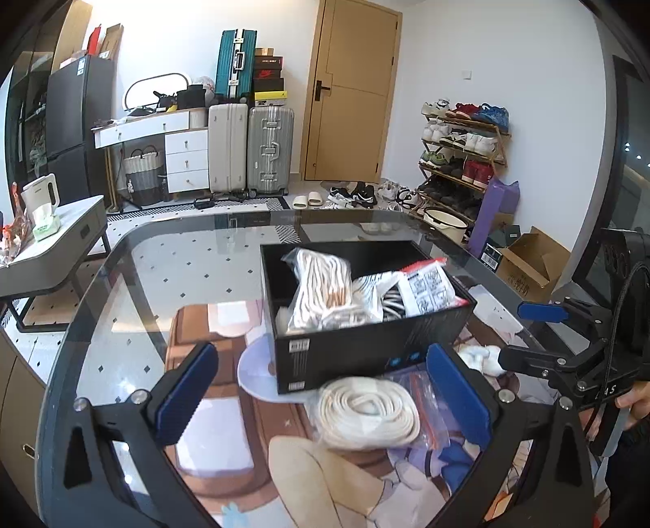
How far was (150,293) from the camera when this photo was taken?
0.263m

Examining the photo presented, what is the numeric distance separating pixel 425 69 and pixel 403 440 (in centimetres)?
262.5

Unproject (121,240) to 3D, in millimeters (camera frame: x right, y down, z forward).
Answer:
(-387, -57, 361)

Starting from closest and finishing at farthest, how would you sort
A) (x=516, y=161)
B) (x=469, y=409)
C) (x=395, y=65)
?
1. (x=469, y=409)
2. (x=516, y=161)
3. (x=395, y=65)

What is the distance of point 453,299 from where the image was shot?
0.199 meters

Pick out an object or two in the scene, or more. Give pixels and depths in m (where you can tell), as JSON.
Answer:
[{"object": "black box", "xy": [366, 345], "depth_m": 0.170}, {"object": "glass table", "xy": [122, 293]}]

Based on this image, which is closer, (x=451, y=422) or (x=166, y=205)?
(x=451, y=422)

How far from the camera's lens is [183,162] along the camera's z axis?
1.558 metres

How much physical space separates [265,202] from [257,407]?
1791mm

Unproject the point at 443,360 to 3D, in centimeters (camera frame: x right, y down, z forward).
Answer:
(5.0, 3.8, 9.0)

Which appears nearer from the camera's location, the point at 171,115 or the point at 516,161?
the point at 516,161

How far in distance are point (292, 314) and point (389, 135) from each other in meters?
2.761

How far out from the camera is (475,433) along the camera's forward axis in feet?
0.183

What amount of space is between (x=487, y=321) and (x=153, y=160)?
7.082ft

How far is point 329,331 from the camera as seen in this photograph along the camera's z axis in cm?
15.0

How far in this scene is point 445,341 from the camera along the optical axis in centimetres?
21.1

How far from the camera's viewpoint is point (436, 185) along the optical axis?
171.4 cm

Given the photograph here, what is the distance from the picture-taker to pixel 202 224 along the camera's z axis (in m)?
0.450
